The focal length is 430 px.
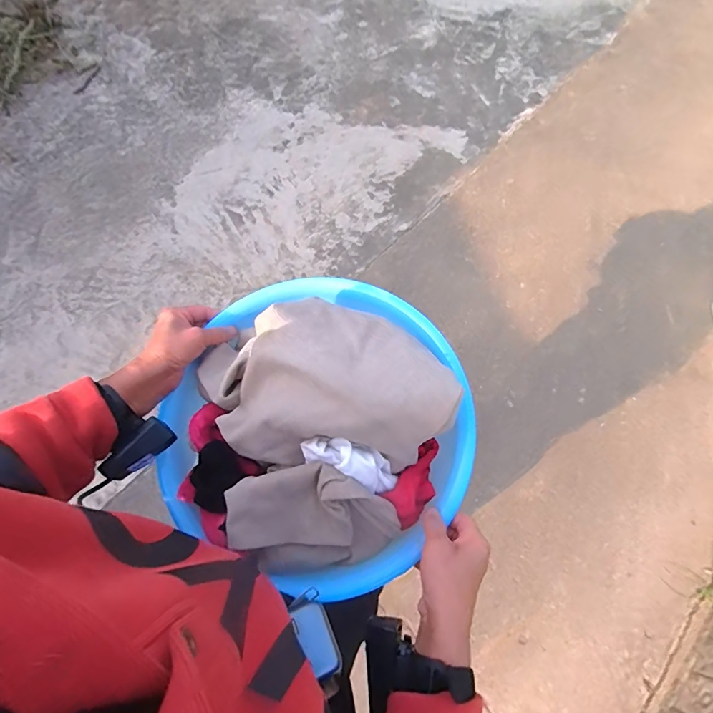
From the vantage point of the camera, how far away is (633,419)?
57.52 inches

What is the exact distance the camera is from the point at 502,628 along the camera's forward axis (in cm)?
120.6

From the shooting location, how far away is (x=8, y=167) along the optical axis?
2.190 meters

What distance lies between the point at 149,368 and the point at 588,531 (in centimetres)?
136.8

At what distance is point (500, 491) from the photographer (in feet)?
4.431

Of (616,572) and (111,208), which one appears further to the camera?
(111,208)

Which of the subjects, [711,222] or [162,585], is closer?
[162,585]

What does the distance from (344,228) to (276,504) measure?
5.241 feet

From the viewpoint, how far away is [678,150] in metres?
2.045

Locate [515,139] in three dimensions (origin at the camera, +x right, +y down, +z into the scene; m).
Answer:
(0.777, -1.065, 2.122)

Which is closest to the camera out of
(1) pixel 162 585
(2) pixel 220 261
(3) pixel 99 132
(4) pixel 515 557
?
(1) pixel 162 585

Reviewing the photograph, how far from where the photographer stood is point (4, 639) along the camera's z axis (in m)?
0.136

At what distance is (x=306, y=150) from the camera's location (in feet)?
6.807

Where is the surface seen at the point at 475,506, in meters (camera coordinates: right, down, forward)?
(0.373, 0.469, 1.354)

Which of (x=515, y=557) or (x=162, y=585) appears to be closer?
(x=162, y=585)

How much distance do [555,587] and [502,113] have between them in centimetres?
213.8

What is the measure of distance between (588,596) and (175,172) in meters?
2.339

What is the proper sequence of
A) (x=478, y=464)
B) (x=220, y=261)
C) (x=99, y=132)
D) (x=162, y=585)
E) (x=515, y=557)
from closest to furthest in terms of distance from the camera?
(x=162, y=585)
(x=515, y=557)
(x=478, y=464)
(x=220, y=261)
(x=99, y=132)

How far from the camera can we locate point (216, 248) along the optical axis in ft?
5.993

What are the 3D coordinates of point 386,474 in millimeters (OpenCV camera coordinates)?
(32, 126, 459)

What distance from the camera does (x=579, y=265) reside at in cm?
175.2

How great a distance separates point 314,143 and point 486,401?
1.481 meters

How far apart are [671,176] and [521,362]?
4.000 feet
